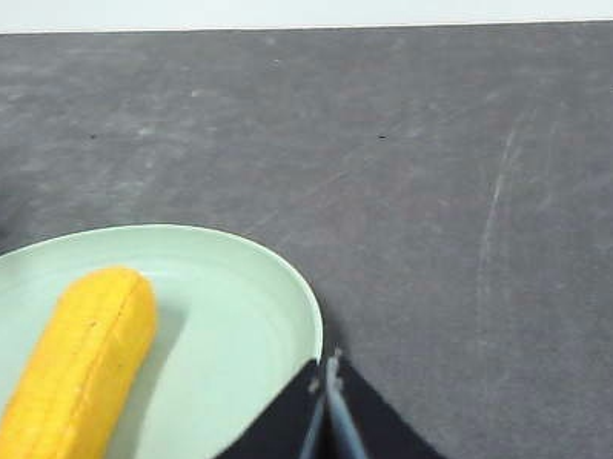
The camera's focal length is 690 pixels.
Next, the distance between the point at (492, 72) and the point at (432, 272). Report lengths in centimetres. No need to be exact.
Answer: The Euclidean distance from the point at (492, 72) to the point at (432, 272) measures 31 cm.
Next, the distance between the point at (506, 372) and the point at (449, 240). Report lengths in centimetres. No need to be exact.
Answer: The Euclidean distance from the point at (506, 372) to the point at (449, 240) measures 11 cm.
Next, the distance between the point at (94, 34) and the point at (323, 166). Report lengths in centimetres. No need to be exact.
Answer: The Euclidean distance from the point at (94, 34) to the point at (323, 166) measures 44 cm.
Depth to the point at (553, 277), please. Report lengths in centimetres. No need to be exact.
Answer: In this image, the depth of the point at (553, 277) is roughly 36 cm.
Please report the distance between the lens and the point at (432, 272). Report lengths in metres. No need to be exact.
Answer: In this image, the depth of the point at (432, 272) is roughly 0.37 m.
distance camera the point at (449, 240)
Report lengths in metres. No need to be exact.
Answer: The range from the camera to the point at (449, 240) is 0.39 m.
